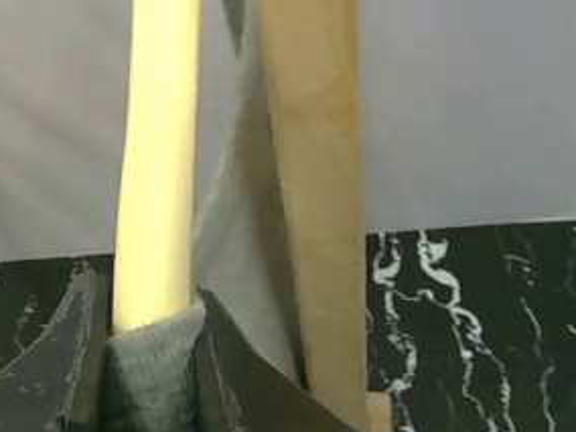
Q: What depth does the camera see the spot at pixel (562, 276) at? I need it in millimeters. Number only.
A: 662
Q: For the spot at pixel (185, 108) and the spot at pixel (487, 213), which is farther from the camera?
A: spot at pixel (487, 213)
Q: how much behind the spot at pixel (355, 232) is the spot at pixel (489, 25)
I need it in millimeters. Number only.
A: 368
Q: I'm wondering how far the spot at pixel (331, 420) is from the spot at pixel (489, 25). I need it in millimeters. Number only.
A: 485
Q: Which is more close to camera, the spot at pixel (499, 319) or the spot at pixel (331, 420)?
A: spot at pixel (331, 420)
